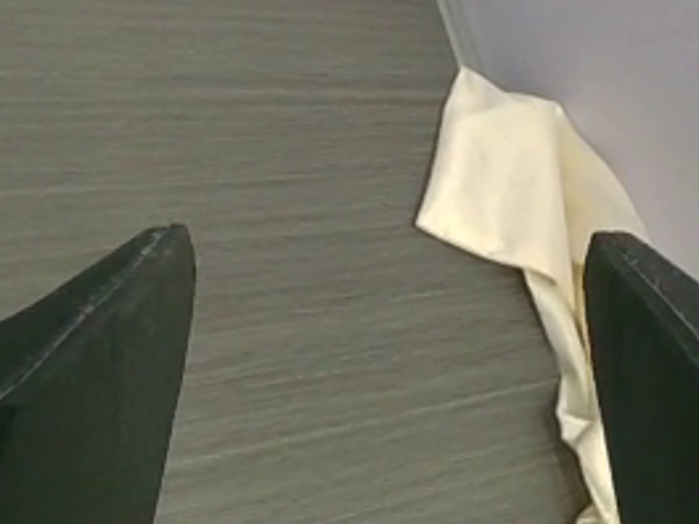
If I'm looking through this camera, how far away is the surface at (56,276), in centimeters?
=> Measured from the camera, the surface at (56,276) is 45.3 centimeters away.
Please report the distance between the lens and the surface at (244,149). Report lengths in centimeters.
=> The camera is separated from the surface at (244,149) by 52.4 centimeters.
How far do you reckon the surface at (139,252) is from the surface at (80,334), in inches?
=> The direct distance between the surface at (139,252) and the surface at (80,334) works out to 1.2 inches.
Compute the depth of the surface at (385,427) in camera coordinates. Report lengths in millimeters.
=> Along the camera's viewing axis, the surface at (385,427) is 503 millimeters out.
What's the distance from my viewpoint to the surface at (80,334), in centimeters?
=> From the lens, the surface at (80,334) is about 10.4 centimeters away.
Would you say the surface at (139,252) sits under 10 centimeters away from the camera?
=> No.
